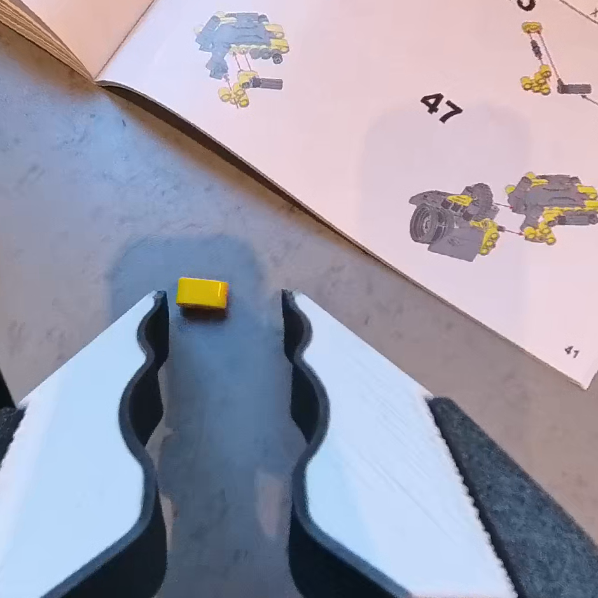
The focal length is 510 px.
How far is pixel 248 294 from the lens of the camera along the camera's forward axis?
6.33 inches

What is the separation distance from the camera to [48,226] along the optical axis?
0.161 m

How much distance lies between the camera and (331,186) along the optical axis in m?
0.164

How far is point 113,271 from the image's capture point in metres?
0.159

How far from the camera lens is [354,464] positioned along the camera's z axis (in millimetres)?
81

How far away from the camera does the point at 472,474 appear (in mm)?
82

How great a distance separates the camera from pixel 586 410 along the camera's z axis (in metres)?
0.160

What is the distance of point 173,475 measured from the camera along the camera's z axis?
5.78 inches

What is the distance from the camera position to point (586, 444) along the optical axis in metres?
0.157
